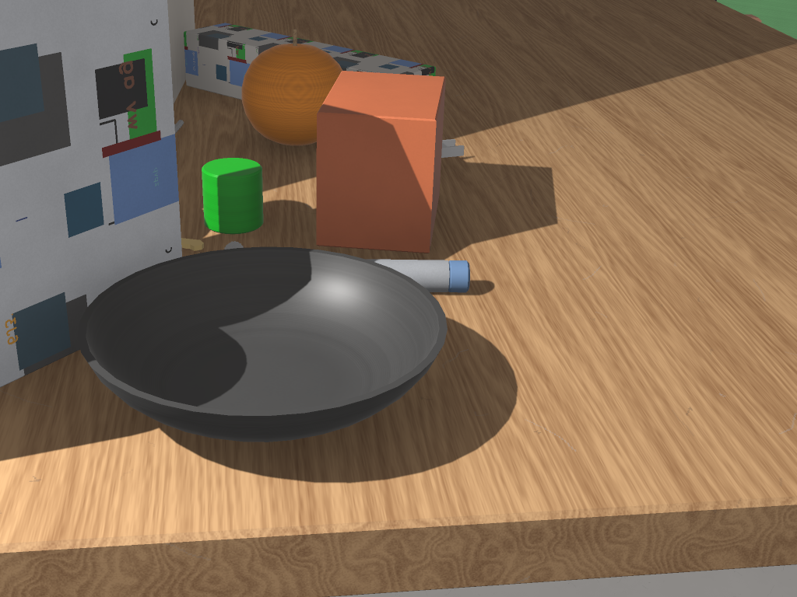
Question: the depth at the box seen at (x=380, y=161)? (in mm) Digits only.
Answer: 520

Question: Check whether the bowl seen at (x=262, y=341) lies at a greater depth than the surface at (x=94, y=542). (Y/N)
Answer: Y

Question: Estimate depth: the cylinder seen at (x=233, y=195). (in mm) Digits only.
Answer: 542

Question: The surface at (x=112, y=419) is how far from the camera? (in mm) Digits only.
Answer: 392

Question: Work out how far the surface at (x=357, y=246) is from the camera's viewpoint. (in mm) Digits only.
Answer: 540

